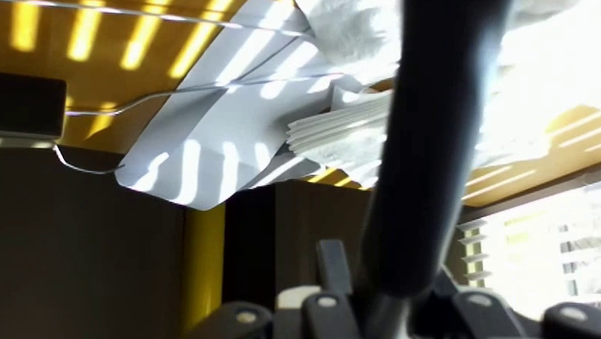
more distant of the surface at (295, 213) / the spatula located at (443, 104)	the surface at (295, 213)
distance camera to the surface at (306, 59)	0.34 m
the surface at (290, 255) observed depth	1.07 m
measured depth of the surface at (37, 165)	1.79 m
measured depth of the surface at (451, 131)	0.10 m
